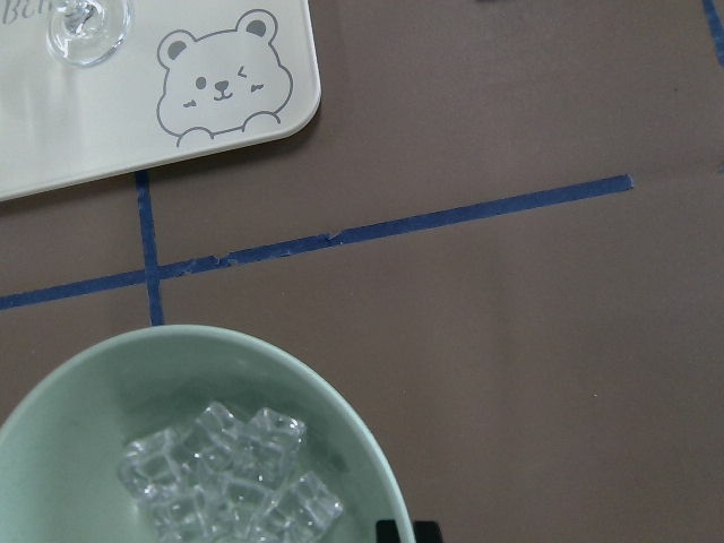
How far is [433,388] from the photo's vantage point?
332mm

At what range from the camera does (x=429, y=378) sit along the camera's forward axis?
13.13 inches

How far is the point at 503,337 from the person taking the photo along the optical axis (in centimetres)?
32.9

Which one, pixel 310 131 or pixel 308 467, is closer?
pixel 308 467

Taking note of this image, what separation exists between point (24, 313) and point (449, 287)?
31.2 centimetres

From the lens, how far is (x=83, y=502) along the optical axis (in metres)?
0.194

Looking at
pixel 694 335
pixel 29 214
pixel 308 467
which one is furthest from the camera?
pixel 29 214

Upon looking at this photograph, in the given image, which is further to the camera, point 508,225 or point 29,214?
point 29,214

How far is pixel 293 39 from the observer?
37.5cm

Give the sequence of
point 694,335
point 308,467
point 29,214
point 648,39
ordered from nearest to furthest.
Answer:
point 308,467
point 694,335
point 648,39
point 29,214

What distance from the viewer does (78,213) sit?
38.9 centimetres

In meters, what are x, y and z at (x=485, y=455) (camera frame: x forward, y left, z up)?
(0.322, -0.075, -0.114)

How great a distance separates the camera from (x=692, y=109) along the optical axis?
0.326m

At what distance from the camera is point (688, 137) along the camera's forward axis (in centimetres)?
32.5

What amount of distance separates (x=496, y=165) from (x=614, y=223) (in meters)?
0.082

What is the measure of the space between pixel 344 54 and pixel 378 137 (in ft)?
0.219

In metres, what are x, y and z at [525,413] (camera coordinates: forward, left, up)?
(0.321, -0.100, -0.088)

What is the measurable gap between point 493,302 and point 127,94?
30.8 cm

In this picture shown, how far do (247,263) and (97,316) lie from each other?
118mm

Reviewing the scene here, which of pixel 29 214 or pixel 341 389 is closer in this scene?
pixel 341 389

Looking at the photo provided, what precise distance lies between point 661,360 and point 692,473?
66mm

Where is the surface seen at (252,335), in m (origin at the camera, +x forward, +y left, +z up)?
(0.355, 0.075, -0.045)

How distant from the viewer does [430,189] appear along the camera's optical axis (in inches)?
13.69
